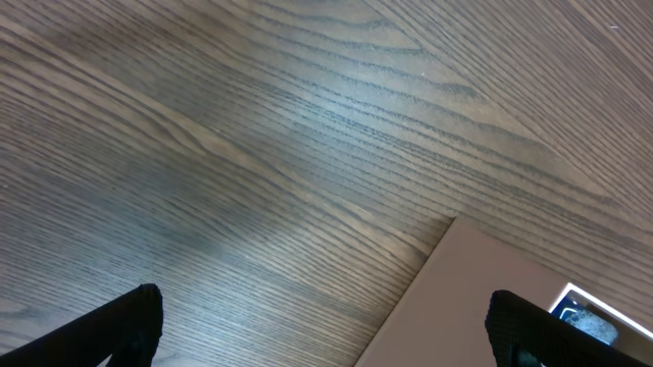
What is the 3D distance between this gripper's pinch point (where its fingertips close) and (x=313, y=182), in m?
0.144

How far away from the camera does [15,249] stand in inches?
8.10

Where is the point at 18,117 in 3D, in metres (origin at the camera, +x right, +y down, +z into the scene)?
(-0.178, -0.039, 0.189)

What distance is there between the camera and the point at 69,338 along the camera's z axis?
6.3 centimetres

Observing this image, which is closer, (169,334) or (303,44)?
(303,44)

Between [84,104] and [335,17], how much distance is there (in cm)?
16.1

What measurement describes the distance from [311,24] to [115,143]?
142 millimetres

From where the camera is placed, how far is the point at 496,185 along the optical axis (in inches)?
10.51

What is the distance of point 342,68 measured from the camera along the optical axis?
0.720 ft

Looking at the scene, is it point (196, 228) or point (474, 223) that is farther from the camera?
point (474, 223)

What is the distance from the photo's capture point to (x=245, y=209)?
0.752 ft

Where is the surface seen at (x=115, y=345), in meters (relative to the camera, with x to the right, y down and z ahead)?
(-0.048, 0.037, 0.075)

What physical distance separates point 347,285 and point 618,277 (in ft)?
0.913

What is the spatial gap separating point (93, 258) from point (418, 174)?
23.3 centimetres

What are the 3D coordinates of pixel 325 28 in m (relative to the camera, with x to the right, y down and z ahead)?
(-0.001, -0.100, 0.211)

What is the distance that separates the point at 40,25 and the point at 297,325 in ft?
0.829

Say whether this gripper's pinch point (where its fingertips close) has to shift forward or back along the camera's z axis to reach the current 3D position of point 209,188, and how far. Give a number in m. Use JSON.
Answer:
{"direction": "forward", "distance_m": 0.126}

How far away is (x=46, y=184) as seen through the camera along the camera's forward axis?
200mm

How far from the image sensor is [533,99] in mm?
255

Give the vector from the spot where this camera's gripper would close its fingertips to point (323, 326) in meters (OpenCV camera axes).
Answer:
(-0.002, 0.081, 0.171)

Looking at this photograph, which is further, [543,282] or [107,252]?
[107,252]

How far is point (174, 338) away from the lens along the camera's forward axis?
0.242 metres

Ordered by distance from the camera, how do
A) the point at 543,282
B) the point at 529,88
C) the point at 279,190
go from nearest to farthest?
the point at 543,282 < the point at 279,190 < the point at 529,88

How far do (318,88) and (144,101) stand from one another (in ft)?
0.355

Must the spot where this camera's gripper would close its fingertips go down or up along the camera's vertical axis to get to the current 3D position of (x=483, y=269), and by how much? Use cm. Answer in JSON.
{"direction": "down", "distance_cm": 2.3}

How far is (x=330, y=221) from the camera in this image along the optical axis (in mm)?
245

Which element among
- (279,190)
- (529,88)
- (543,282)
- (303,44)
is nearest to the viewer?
(543,282)
